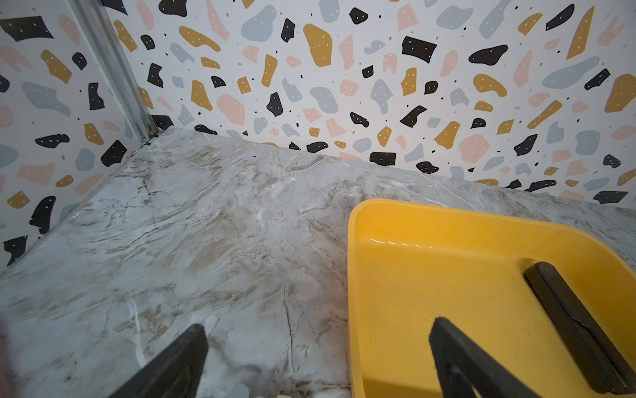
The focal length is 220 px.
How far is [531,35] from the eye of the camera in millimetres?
323

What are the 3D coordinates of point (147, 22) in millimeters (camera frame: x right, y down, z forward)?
(-273, -285, 366)

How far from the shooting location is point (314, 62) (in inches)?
14.88

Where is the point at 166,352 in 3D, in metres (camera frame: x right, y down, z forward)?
(-0.052, 0.047, 0.077)

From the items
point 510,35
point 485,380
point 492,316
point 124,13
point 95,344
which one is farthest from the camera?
point 124,13

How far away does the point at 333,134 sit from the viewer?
0.461 m

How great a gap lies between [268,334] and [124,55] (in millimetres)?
514

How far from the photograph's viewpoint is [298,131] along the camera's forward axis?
0.467m

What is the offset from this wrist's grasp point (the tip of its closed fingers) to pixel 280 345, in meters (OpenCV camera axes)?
(-0.037, 0.091, 0.149)

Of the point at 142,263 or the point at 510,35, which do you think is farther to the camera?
the point at 510,35

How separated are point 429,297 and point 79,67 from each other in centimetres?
62.7

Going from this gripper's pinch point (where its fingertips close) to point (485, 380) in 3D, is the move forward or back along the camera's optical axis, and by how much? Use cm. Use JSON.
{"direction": "back", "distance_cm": 3.2}

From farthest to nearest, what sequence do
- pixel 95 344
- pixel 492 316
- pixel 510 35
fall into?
pixel 510 35 > pixel 492 316 > pixel 95 344

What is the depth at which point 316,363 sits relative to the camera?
238 millimetres

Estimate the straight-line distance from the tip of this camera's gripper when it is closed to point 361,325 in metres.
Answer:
0.187

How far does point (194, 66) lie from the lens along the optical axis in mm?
405

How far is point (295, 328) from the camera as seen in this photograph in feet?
0.845

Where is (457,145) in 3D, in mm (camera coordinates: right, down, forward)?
(287, -116, 444)

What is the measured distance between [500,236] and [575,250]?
96mm

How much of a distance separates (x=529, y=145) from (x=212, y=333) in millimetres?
606

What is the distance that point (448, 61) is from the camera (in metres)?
0.356

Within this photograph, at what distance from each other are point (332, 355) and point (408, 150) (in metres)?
0.385

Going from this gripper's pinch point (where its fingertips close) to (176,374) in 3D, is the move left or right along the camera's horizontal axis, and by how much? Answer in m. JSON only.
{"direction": "left", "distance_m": 0.047}

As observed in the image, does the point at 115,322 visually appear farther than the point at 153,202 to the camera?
No

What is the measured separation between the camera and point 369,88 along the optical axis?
39.6 cm

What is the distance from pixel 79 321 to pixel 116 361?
66 mm
